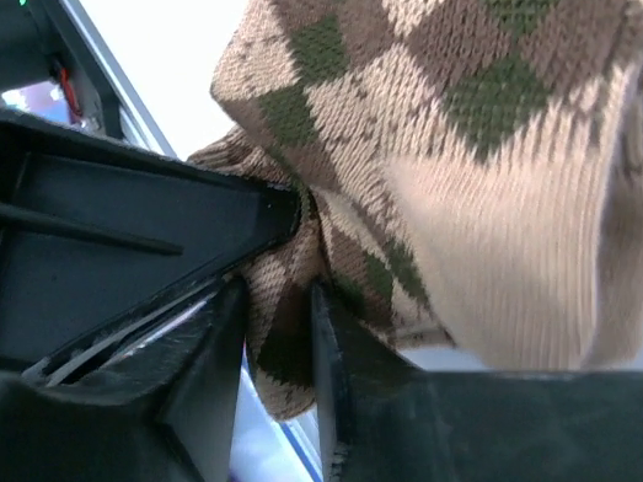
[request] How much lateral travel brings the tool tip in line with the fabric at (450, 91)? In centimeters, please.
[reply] 3.0 centimeters to the right
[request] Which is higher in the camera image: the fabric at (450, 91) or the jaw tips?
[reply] the fabric at (450, 91)
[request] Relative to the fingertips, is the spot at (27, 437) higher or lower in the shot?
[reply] lower
